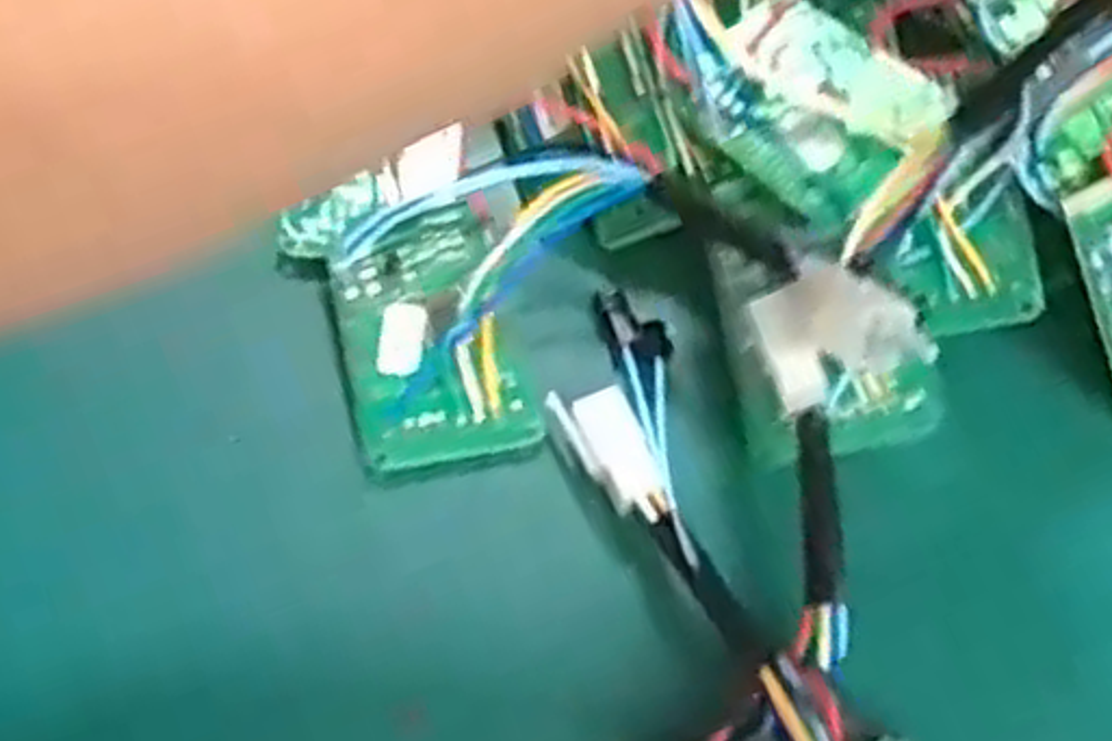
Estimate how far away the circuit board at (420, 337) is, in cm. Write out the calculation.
Endpoints: (412, 207), (460, 471)
Physical span ≈ 7.4 cm
Span in the image = √((460 - 412)² + (471 - 207)²) = 268 px
Focal length ≈ 1470 px
Distance = focal length × physical span / span in the image = 1470 × 7.4 / 268 = 40.6 cm
